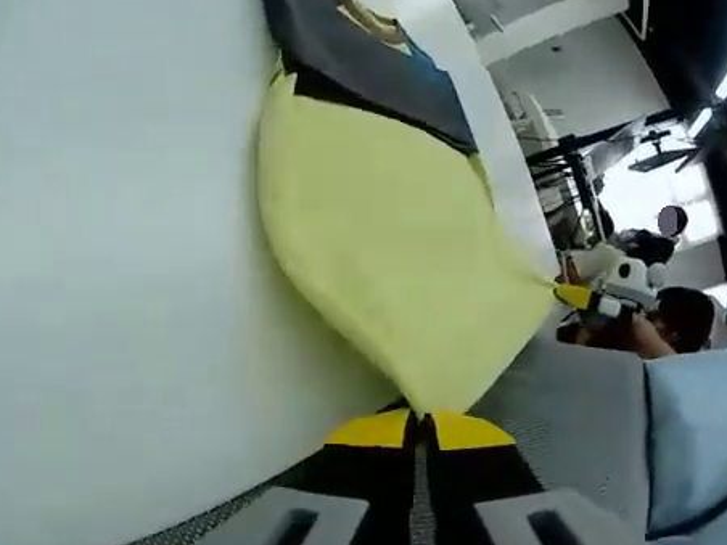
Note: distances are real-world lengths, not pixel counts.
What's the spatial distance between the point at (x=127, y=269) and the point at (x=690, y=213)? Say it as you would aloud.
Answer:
five hundred thirteen centimetres
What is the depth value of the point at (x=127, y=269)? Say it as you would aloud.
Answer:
twelve centimetres
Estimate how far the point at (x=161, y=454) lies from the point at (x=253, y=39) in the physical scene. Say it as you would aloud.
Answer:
twenty-five centimetres
